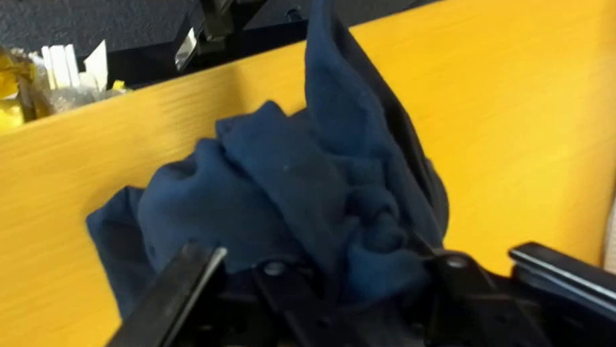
Operator: Distance of the spot at (134, 112) from the lens? Answer in a sentence.
Robot: I'd say 0.302 m.
Operator: Distance of the spot at (161, 341) from the lens? Answer in a sentence.
Robot: I'd say 0.093 m.
Operator: Distance of the spot at (48, 210) from the lens? Answer in a sentence.
Robot: I'd say 0.281 m.
